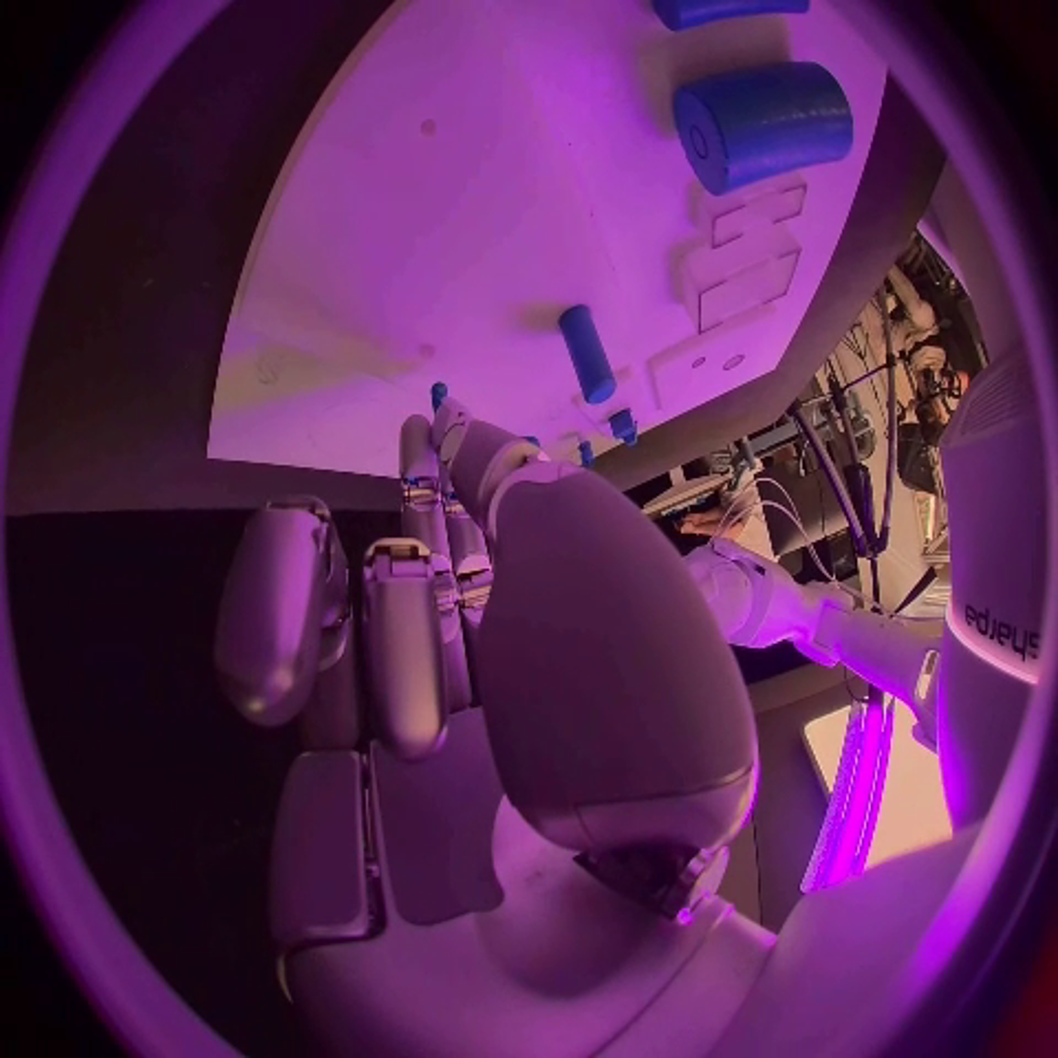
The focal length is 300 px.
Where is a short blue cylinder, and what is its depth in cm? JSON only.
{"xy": [596, 380], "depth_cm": 12.2}
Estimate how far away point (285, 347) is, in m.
0.10
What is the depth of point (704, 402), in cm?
31.2
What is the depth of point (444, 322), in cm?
12.6
